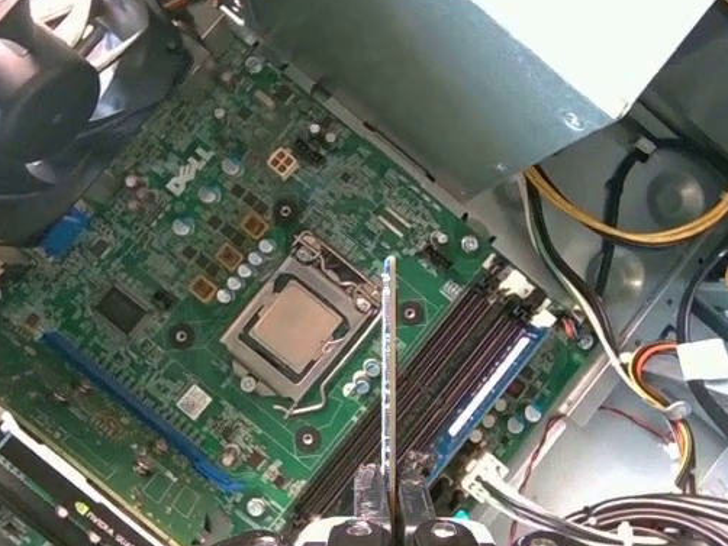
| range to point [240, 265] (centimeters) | 26 |
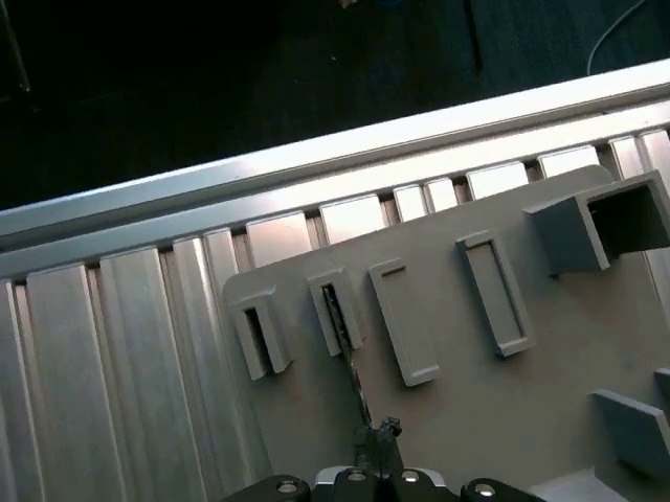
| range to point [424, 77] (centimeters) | 101 |
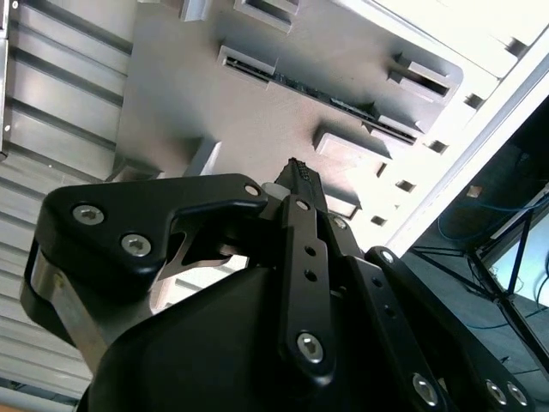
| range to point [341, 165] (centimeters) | 27 |
